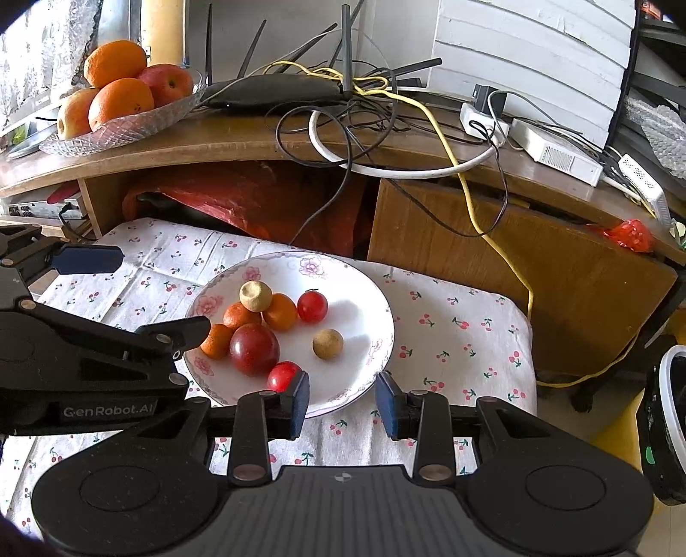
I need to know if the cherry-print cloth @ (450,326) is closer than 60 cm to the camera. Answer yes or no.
yes
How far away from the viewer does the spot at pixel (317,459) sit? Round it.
Around 21 cm.
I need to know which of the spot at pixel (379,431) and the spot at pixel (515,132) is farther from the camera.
My answer is the spot at pixel (515,132).
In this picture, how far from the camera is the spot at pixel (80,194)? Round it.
I'd say 33 cm.
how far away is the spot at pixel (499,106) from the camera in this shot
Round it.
Depth: 31 cm.
